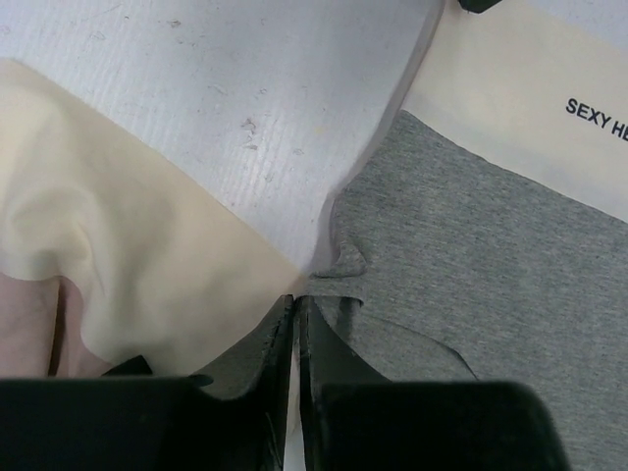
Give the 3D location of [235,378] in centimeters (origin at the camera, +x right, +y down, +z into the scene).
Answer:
(-1.7, 2.7, 7.4)

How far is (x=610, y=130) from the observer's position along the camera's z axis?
0.177m

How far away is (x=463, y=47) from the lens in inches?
6.57

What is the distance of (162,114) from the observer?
151 mm

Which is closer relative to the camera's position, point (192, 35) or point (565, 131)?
point (192, 35)

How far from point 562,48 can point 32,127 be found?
22.5cm

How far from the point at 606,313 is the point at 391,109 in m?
0.139

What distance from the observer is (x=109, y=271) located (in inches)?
5.49

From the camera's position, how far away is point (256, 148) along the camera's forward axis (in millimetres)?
156

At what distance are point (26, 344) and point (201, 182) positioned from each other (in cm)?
8.6

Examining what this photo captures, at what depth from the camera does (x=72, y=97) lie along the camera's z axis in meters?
0.146

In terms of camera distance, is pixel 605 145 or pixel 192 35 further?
pixel 605 145

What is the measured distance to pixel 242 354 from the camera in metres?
0.088

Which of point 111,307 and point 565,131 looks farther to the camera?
point 565,131

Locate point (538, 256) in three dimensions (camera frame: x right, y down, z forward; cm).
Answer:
(9.9, 0.8, 17.2)

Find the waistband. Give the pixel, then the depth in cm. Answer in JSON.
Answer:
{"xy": [510, 109], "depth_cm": 17.0}

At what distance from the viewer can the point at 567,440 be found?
178 mm
